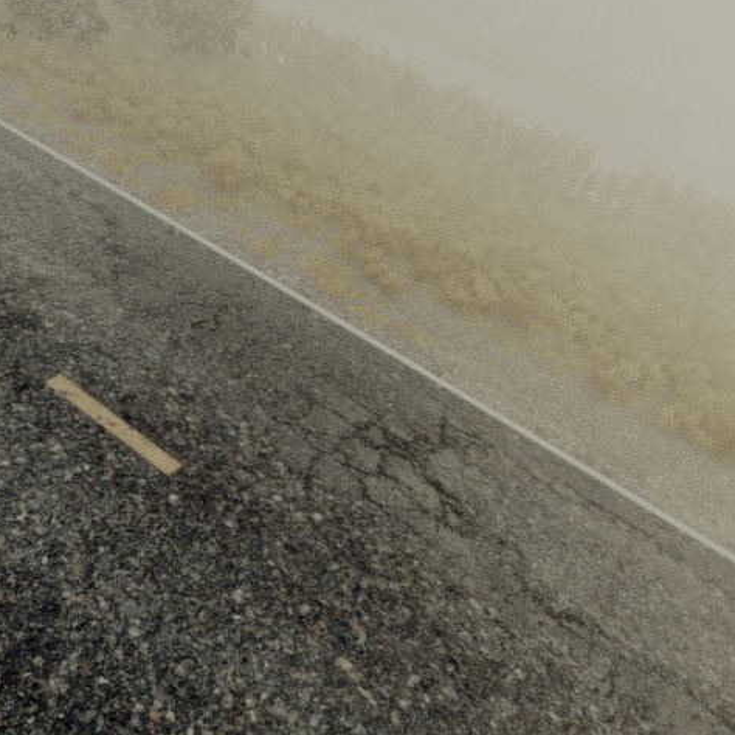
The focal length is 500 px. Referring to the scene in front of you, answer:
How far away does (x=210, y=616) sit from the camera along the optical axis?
154 inches

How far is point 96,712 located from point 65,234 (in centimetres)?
651

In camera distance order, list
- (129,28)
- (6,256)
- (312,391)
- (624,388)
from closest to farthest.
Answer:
(312,391)
(6,256)
(624,388)
(129,28)

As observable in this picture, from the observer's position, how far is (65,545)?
408 cm

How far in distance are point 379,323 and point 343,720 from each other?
5.68 metres

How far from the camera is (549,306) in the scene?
10208 millimetres

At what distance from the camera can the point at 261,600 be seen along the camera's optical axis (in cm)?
408

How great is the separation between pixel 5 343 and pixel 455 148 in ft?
49.0

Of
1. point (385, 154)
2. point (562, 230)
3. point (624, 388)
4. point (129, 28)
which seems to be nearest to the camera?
point (624, 388)

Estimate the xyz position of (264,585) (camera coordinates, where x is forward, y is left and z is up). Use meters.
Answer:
(4.19, 0.87, -1.86)

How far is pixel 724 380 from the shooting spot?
368 inches

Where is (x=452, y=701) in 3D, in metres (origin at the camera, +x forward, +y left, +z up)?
(3.80, -0.68, -2.66)

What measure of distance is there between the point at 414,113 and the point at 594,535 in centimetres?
1834

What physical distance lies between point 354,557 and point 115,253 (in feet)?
18.8

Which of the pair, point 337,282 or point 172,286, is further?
point 337,282

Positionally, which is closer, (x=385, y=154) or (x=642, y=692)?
(x=642, y=692)

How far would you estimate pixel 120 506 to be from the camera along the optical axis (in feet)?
14.6

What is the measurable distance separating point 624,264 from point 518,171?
615 cm

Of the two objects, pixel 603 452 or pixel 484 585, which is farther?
pixel 603 452

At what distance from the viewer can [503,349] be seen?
867 centimetres

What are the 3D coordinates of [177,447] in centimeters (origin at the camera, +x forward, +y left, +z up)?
(506, 190, -82)

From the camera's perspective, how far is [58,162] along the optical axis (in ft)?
30.8
